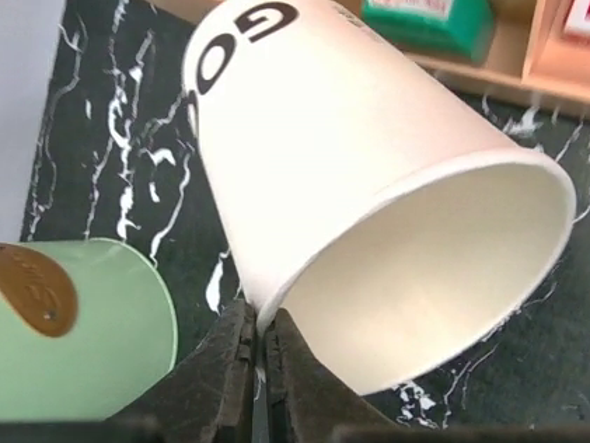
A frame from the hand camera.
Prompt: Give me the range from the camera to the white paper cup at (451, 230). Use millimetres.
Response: 181 millimetres

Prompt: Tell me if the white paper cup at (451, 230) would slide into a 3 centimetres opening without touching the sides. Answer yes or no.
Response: no

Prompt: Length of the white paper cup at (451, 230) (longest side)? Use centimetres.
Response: 11.8 centimetres

